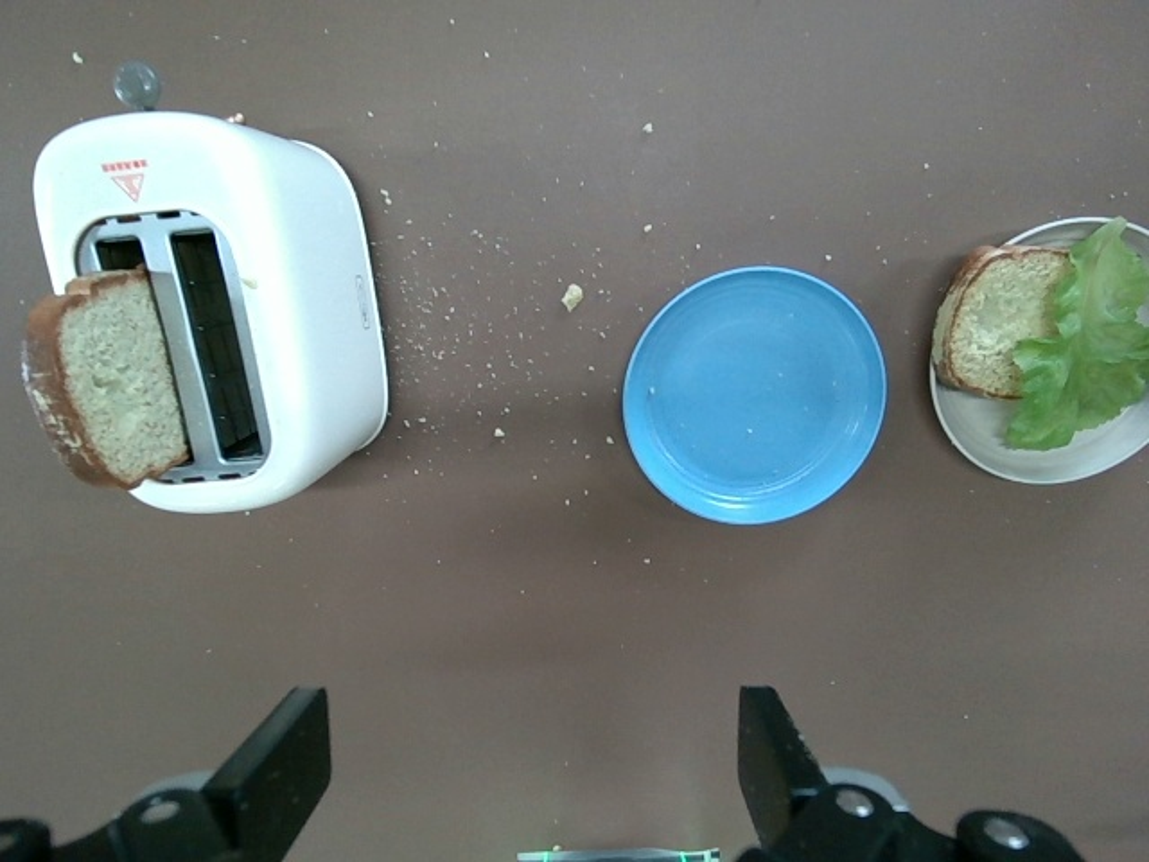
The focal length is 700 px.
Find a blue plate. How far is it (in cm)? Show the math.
Position in the image: (756, 378)
Opposite edges: (623, 395), (885, 395)
Size in pixels = 885 - 623 = 262 px
Actual size ≈ 19.7 cm
Depth = focal length · actual size / size in pixels = 700 · 19.7 / 262 = 52.6 cm
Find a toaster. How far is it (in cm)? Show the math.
Position in the image: (241, 219)
Opposite edges: (175, 112), (263, 505)
Size in pixels = √((263 - 175)² + (505 - 112)²) = 403 px
Actual size ≈ 21.4 cm
Depth = focal length · actual size / size in pixels = 700 · 21.4 / 403 = 37.2 cm
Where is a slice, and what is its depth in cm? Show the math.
Position in the image: (97, 369)
Opposite edges: (74, 280), (126, 488)
Size in pixels = √((126 - 74)² + (488 - 280)²) = 214 px
Actual size ≈ 10.5 cm
Depth = focal length · actual size / size in pixels = 700 · 10.5 / 214 = 34.3 cm
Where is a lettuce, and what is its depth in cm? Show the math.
Position in the image: (1087, 372)
Opposite edges: (1074, 434), (1095, 232)
Size in pixels = √((1095 - 1074)² + (434 - 232)²) = 203 px
Actual size ≈ 14.4 cm
Depth = focal length · actual size / size in pixels = 700 · 14.4 / 203 = 49.7 cm
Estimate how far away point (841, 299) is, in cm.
50.1
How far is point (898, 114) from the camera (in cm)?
49.1
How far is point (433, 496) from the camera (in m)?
0.573
